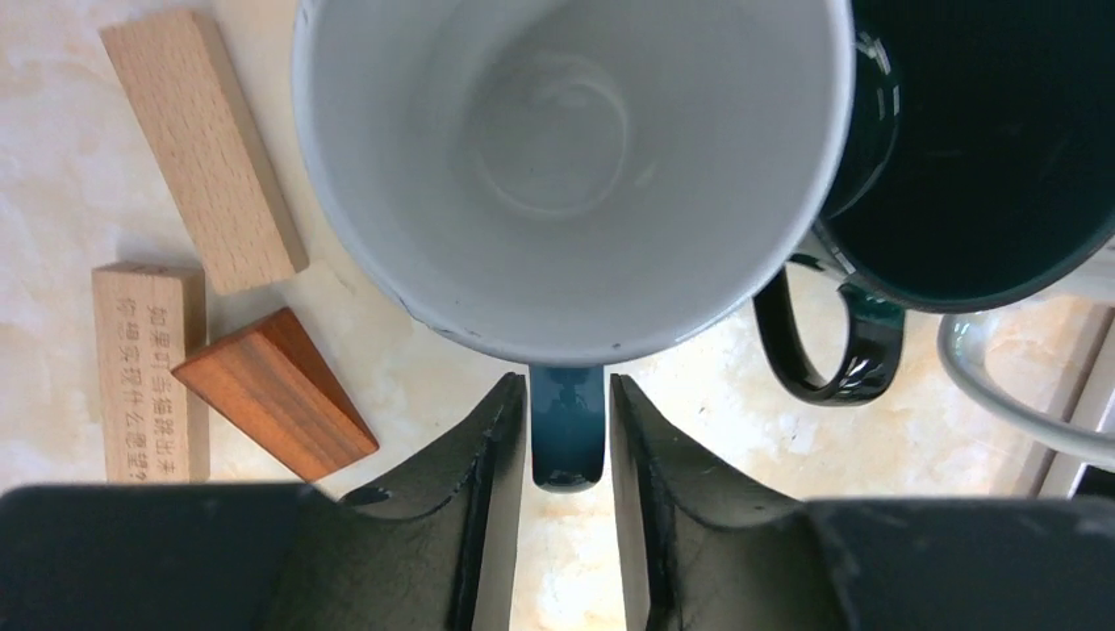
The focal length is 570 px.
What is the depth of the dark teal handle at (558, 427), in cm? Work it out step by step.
Actual size: about 1.5 cm
Edges: (532, 429), (604, 426)
Size in pixels = sqrt((604 - 532)^2 + (429 - 426)^2) = 72 px
Depth = focal length * actual size / size in pixels = 570 * 1.5 / 72 = 11.9 cm
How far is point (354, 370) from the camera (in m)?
0.195
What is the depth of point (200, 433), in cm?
18.7
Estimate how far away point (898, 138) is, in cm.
19.2
